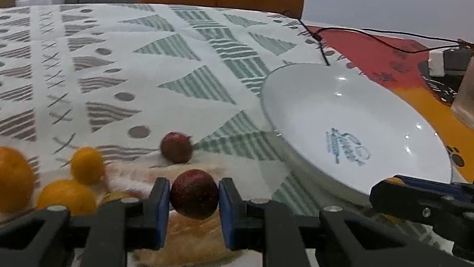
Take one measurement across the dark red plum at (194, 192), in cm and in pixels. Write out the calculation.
True size ≈ 2.2 cm
Edges: (192, 218), (196, 169)
Size in pixels = √((196 − 192)² + (218 − 169)²) = 49 px
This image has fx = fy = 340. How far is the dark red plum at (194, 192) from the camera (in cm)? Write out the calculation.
Depth = focal length × true size ÷ size in pixels = 340 × 2.2 ÷ 49 = 15.3 cm
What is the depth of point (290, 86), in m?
0.333
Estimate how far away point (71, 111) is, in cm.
27.1
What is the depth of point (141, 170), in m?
0.227
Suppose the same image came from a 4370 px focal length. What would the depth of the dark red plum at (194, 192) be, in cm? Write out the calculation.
Depth = focal length × true size ÷ size in pixels = 4370 × 2.2 ÷ 49 = 196.2 cm
